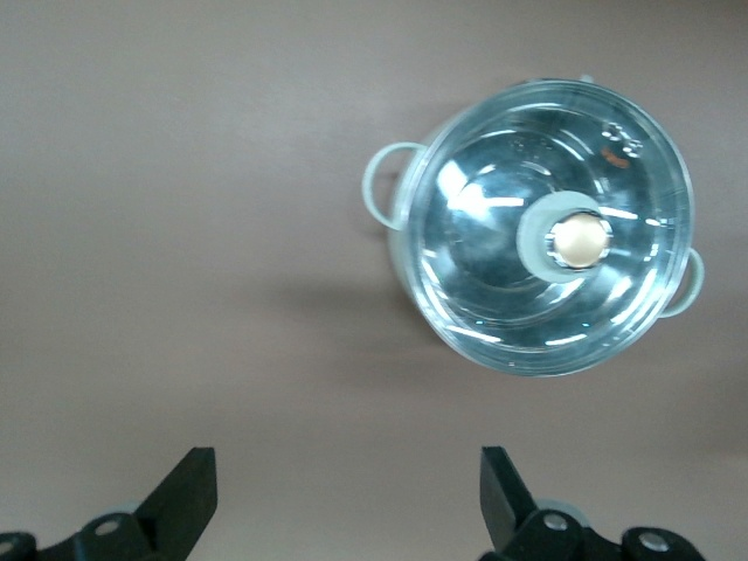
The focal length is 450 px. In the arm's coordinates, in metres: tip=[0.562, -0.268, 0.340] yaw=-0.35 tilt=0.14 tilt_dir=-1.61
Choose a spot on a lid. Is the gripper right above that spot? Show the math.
Lid: at (546, 242)
Going straight down, the gripper lands at: (355, 274)
Gap right in the picture ≈ 0.135 m
Gap up in the picture ≈ 0.055 m
Picture right, in the arm's axes = (cos(yaw), sin(yaw)) = (cos(-0.35), sin(-0.35)) = (0.939, -0.343)
Picture up, in the arm's axes = (-sin(yaw), cos(yaw)) = (0.343, 0.939)
Move = gap right × picture right + gap up × picture up = 0.135 × (0.939, -0.343) + 0.055 × (0.343, 0.939) = (0.146, 0.005) m
Goal = tip + move = (0.562, -0.268) + (0.146, 0.005) = (0.708, -0.263) m
Length of the move = √(0.146² + 0.005²) = 0.146 m
Lined up (within 0.02 m)? 0.146 ≥ 0.02, so no
